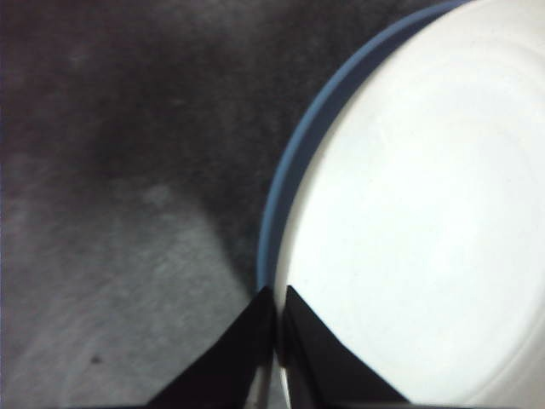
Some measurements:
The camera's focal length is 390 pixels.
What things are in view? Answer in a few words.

White dish with blue edge, dark gripper tips, dark mottled surface

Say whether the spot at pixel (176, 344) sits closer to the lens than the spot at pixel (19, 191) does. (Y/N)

N

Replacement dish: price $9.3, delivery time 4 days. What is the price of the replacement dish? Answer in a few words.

$9.3

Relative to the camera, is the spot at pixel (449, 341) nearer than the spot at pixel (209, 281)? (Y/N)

N

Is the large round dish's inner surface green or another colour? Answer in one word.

White

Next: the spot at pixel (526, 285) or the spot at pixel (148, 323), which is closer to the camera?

spot at pixel (148, 323)

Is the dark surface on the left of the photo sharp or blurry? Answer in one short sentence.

The dark surface looks soft and blurry.

